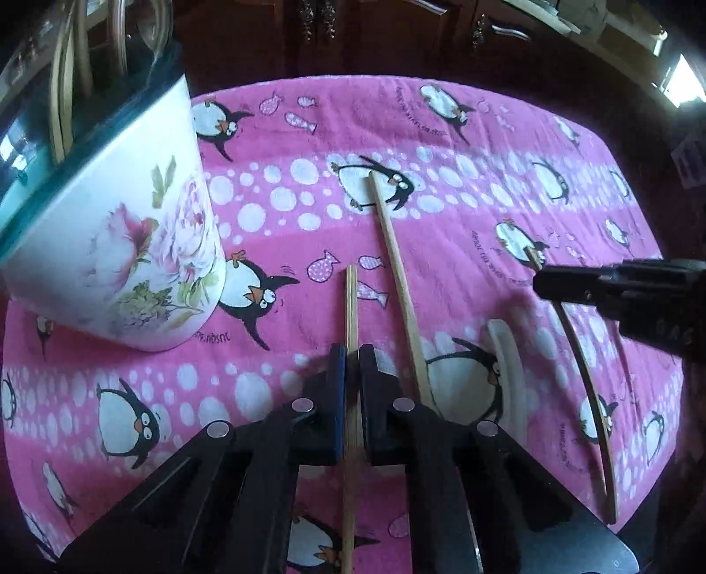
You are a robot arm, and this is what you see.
[INFO] deeper object, the wooden chopstick at (351, 309) vs the pink penguin cloth at (463, 146): The pink penguin cloth
[INFO] deeper object, the white spoon at (508, 367) vs pixel (299, 409): The white spoon at (508, 367)
[INFO] deeper object, pixel (374, 282) vs the white floral cup at (119, 247): Pixel (374, 282)
[INFO] deeper object, pixel (151, 296) vs pixel (293, 194): Pixel (293, 194)
[INFO] deeper object, pixel (503, 150) vs pixel (365, 268): Pixel (503, 150)
